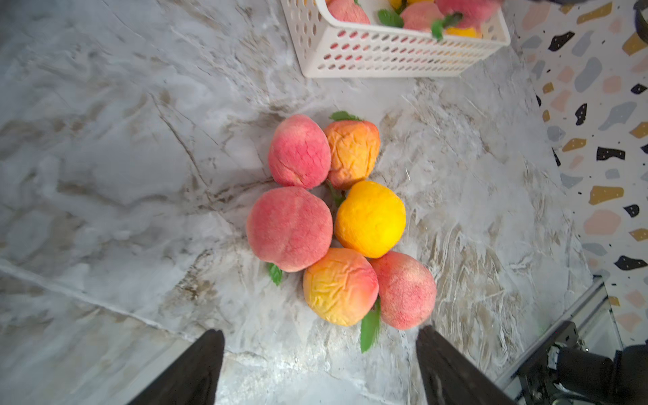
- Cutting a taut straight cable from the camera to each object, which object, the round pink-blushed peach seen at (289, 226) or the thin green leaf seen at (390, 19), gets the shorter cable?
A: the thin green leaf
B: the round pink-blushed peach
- B: the round pink-blushed peach
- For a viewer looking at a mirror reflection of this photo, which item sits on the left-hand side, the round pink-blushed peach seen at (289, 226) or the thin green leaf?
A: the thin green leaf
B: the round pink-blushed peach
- A: the thin green leaf
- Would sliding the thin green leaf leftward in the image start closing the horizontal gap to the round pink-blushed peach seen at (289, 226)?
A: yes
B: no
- A: yes
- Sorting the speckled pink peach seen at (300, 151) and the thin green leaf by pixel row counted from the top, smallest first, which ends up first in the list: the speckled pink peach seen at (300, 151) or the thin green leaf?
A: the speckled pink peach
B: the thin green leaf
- B: the thin green leaf
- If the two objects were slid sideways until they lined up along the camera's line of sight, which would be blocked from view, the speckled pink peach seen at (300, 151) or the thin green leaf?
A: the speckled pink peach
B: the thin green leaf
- B: the thin green leaf
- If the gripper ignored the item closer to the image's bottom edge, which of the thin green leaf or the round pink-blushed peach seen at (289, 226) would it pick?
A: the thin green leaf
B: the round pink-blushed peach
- A: the thin green leaf
